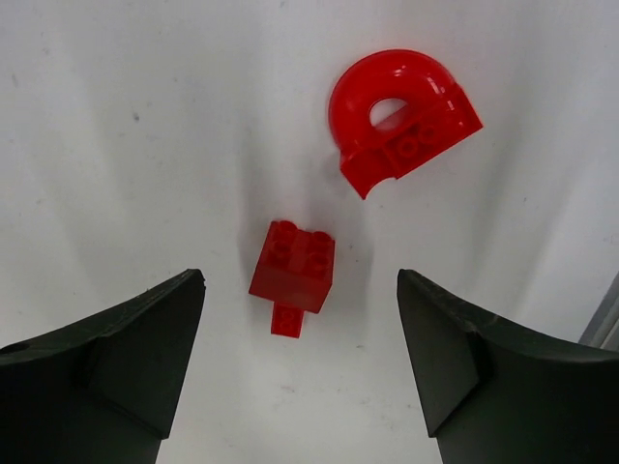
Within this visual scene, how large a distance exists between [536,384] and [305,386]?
205 mm

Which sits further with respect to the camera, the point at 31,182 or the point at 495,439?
the point at 31,182

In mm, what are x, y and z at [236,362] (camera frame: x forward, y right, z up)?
(237, -48, -78)

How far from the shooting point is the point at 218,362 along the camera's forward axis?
0.239 metres

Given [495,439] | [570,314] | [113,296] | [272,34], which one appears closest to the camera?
[495,439]

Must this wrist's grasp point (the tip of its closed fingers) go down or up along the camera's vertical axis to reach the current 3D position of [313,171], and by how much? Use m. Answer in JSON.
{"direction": "up", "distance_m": 0.044}

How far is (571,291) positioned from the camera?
7.17 inches

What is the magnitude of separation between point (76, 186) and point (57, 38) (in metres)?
0.063

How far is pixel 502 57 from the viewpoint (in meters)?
0.128

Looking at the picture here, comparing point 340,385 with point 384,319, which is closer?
point 384,319

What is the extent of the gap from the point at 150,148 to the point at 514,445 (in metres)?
0.159

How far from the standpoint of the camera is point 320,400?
0.253 m

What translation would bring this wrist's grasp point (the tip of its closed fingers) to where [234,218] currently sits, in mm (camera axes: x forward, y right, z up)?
(26, -30, 25)

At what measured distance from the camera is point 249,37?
0.432ft

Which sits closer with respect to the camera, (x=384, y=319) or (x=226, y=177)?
(x=226, y=177)

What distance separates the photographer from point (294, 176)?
0.161m

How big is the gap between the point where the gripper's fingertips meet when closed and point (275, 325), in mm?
58

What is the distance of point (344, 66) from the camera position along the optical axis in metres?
0.134

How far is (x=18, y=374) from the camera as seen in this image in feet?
0.189

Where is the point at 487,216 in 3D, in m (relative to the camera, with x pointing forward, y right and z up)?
(0.163, 0.076, 0.009)

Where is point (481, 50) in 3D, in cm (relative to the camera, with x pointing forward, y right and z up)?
(12.8, 5.7, 6.4)

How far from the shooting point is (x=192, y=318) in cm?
13.9

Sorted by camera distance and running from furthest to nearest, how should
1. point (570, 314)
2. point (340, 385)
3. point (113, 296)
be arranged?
point (340, 385) → point (113, 296) → point (570, 314)

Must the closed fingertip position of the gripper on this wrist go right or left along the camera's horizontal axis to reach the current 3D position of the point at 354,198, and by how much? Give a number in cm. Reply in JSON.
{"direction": "right", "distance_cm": 2.4}

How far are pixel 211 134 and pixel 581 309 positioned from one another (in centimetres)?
19.6

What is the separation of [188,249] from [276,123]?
0.266ft

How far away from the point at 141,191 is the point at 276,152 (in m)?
0.067
